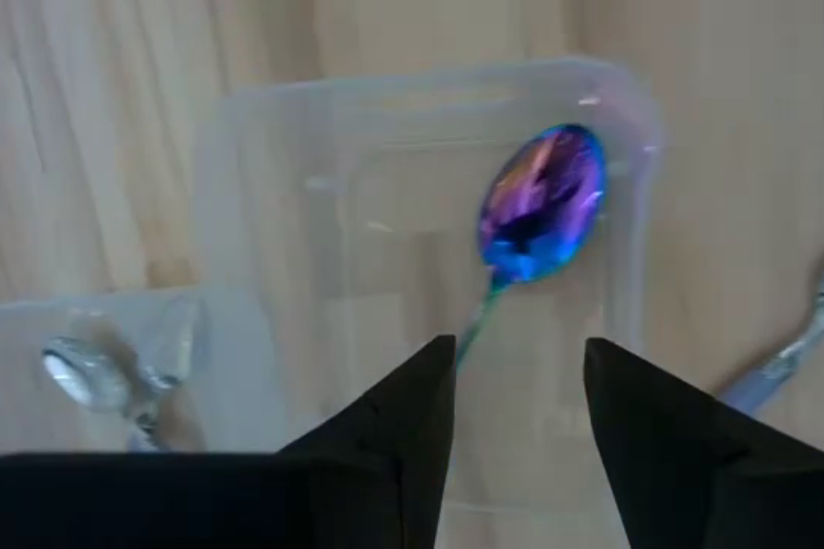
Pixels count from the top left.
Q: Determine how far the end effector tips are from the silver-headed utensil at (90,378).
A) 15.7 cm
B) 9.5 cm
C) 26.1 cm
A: C
